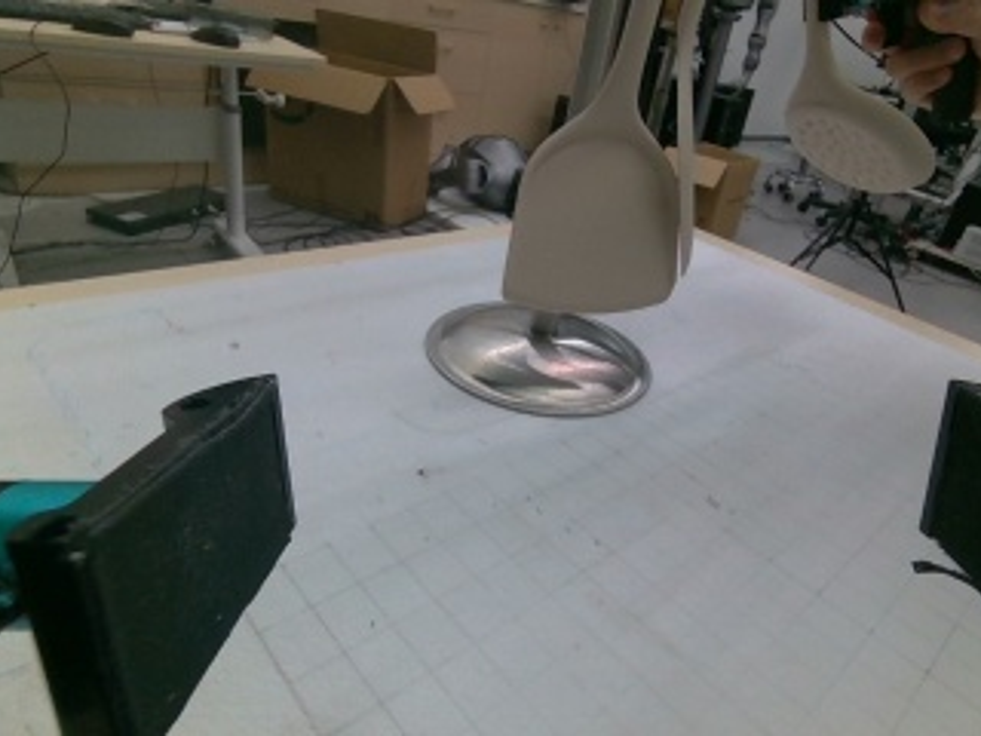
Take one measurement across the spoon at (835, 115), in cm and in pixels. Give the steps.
Physical span ~ 4.4 cm
Endpoints: (795, 148), (864, 92)
Span in pixels = sqrt((864 - 795)**2 + (148 - 92)**2) = 89 px
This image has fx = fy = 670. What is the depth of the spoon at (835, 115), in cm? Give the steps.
Depth = focal length * physical span / span in pixels = 670 * 4.4 / 89 = 33.1 cm
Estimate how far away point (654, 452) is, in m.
0.368
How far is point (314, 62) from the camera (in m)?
1.496
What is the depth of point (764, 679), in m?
0.250
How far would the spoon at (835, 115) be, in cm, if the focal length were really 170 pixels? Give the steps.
Depth = focal length * physical span / span in pixels = 170 * 4.4 / 89 = 8.4 cm
